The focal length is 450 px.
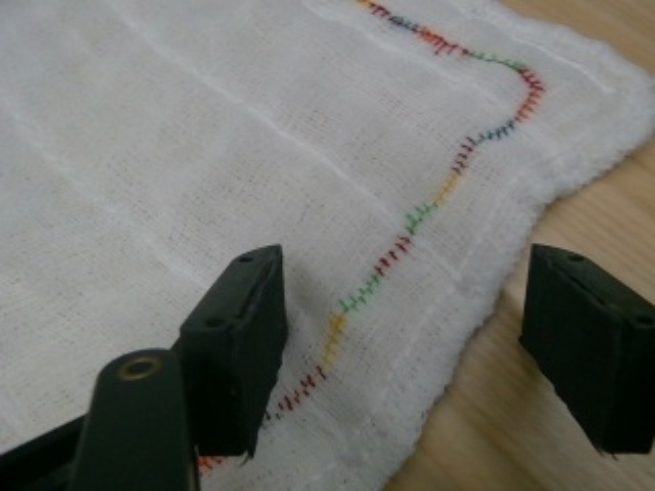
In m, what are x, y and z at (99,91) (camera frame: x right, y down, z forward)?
(-0.074, -0.050, 0.151)

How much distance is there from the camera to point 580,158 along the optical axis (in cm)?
12.2

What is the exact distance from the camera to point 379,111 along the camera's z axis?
13.3 cm

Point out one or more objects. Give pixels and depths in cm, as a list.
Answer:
- cloth [138,154]: 12.7 cm

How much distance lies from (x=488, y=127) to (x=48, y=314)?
0.407 ft

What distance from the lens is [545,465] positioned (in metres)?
0.091

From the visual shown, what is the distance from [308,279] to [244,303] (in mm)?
32

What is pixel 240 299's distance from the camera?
2.91 inches

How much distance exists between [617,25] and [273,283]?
148mm

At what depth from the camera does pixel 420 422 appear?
9.7 cm

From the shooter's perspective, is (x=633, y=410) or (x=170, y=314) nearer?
(x=633, y=410)

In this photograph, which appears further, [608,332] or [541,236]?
[541,236]

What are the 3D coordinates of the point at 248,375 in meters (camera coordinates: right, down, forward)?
(-0.012, 0.020, 0.070)

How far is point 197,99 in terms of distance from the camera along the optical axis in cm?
14.6

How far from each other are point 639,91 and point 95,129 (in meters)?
0.166

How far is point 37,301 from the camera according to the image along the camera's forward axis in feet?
0.348

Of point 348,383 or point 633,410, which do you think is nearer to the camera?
point 633,410

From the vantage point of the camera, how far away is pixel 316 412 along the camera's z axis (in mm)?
98
